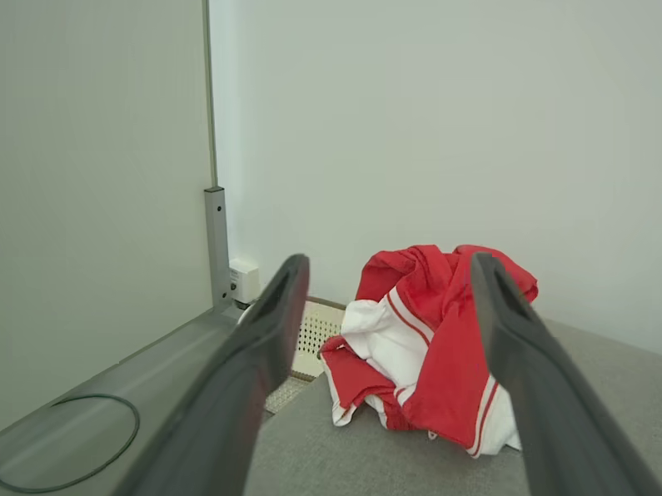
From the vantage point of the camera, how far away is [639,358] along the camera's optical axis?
40.4 centimetres

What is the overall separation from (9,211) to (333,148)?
48.8cm

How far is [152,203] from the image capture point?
2.470 feet

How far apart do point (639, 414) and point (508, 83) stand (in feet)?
1.51

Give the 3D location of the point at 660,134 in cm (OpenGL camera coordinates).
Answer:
(43.1, 14.9, -47.1)

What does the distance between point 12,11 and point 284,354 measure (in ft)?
2.15

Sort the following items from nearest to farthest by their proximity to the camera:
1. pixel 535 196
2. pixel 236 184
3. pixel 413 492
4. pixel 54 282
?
pixel 413 492 < pixel 535 196 < pixel 54 282 < pixel 236 184

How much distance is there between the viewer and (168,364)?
0.86 m

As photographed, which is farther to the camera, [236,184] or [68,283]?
[236,184]

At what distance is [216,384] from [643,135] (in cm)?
62.1

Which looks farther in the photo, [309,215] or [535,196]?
[309,215]

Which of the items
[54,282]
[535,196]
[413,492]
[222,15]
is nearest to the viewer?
[413,492]

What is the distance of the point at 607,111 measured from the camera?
0.50 m

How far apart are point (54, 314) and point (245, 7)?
0.63 metres

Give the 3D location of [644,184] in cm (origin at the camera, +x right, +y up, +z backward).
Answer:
(42.5, 8.5, -49.7)

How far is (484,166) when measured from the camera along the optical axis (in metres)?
0.62

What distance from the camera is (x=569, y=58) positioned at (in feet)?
1.67

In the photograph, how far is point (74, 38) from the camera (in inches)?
22.95

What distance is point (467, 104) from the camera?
0.61 m

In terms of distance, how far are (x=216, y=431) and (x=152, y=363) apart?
86.4cm

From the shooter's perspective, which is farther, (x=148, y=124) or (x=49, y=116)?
(x=148, y=124)

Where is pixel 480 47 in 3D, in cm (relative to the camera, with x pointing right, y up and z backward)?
(22.3, 30.2, -57.2)

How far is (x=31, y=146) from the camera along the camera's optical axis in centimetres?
57.6
